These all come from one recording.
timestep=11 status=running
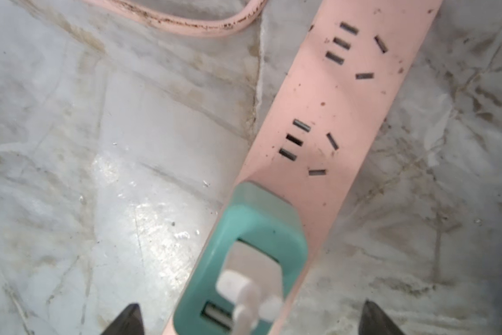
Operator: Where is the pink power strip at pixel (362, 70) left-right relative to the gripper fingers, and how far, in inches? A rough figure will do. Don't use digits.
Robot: right by two inches
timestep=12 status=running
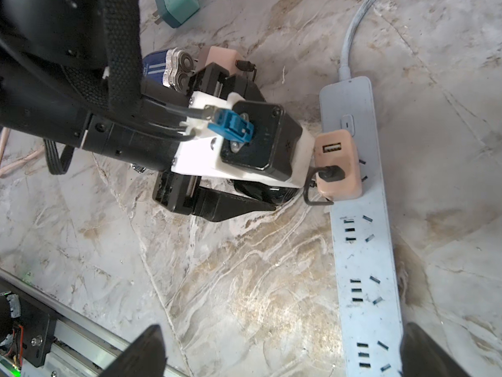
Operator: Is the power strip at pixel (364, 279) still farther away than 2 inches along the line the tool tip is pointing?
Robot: yes
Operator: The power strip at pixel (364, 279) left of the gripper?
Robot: no
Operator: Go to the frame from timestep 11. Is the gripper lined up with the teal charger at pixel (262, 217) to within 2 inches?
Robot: yes
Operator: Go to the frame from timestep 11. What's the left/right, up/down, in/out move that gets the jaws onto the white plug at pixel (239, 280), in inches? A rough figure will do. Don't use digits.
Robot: left by zero inches, up by one inch, back by zero inches
